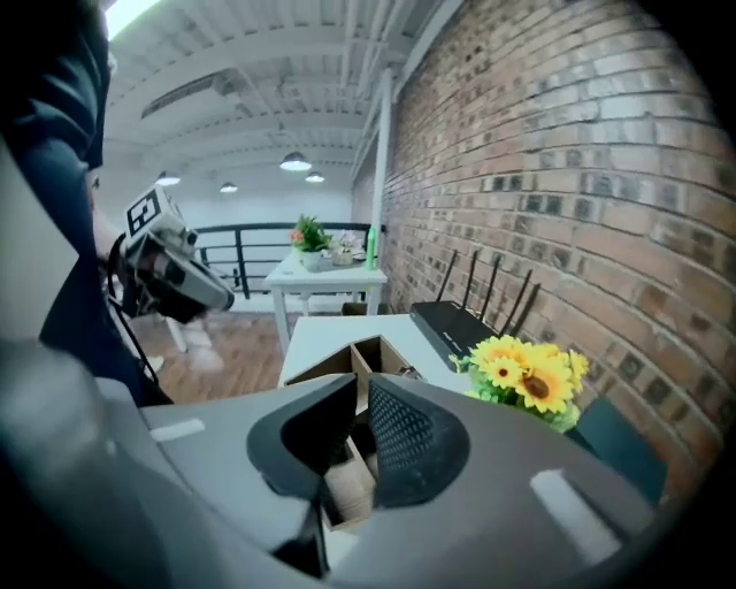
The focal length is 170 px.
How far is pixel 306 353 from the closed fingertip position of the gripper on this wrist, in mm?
306

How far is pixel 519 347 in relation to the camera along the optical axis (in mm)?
187

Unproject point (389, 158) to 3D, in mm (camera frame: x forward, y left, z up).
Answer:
(1497, -231, 1349)

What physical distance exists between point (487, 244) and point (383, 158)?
1.223 m

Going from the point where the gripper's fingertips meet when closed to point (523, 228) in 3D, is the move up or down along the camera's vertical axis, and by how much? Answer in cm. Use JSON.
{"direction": "up", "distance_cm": 22.5}

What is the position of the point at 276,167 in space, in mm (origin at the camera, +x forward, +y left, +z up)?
(3787, 2425, 3348)

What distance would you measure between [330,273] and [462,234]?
63.1 centimetres

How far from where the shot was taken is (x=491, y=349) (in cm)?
21.1

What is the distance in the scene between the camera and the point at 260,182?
3867 mm

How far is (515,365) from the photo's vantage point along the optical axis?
0.151 meters

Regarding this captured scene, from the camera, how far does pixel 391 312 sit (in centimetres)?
150.4

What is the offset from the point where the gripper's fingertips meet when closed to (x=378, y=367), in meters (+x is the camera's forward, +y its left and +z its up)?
(0.176, -0.028, -0.078)

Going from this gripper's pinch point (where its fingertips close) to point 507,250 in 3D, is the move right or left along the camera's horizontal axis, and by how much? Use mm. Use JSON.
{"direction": "right", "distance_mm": 425}

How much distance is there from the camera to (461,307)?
510mm

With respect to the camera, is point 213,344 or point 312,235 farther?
point 213,344

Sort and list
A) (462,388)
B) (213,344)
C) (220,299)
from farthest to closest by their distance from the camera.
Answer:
(213,344)
(462,388)
(220,299)

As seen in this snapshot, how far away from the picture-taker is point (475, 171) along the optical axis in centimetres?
50.7

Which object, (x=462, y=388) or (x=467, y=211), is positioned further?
(x=467, y=211)

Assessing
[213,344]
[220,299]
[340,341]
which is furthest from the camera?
[213,344]

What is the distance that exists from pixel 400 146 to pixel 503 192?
120.4cm

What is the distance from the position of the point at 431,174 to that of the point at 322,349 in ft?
3.229

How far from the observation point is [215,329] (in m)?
1.468

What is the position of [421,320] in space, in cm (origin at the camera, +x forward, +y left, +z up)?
(45.5, -14.9, -7.9)

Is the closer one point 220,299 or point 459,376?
point 220,299

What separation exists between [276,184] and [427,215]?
487.9 cm

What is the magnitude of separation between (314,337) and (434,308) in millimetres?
350

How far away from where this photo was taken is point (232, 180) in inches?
142.96
